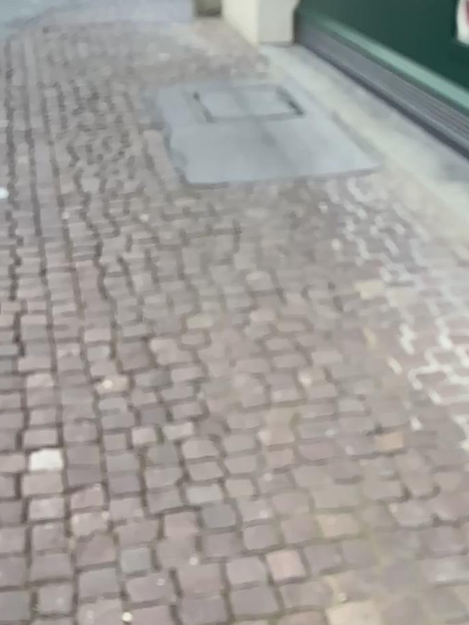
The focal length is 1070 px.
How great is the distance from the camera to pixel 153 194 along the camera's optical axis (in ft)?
15.4

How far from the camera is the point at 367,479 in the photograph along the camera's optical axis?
2.64m

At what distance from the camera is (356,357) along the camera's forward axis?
3.23 meters

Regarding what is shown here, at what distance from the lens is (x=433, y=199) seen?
4.41 meters

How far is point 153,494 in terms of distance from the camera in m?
2.64

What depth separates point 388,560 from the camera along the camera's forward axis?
236 centimetres

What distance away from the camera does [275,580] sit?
2315 millimetres

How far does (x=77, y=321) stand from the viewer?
3.56m

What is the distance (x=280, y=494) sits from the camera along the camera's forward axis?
8.55 feet

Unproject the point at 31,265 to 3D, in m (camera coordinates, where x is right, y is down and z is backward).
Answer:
(-0.76, -0.18, -4.02)
